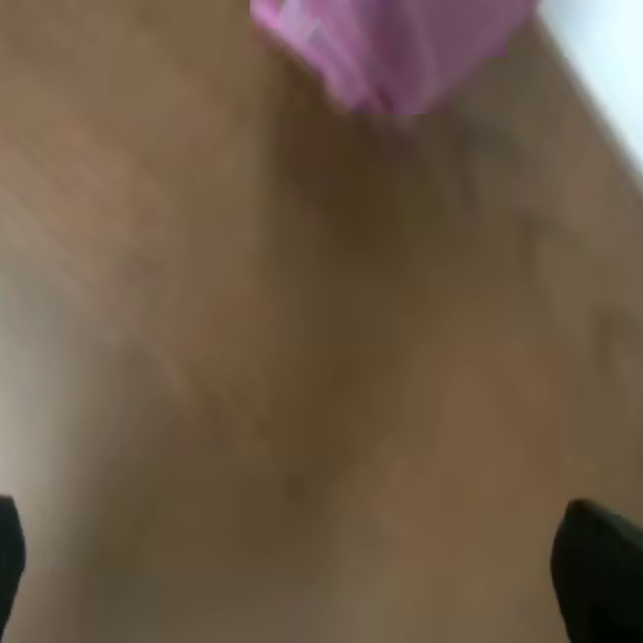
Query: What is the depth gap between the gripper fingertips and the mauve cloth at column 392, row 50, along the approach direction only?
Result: 0.251 m
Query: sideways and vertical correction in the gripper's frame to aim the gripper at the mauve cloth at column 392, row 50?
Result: 0.054 m to the right / 0.067 m up
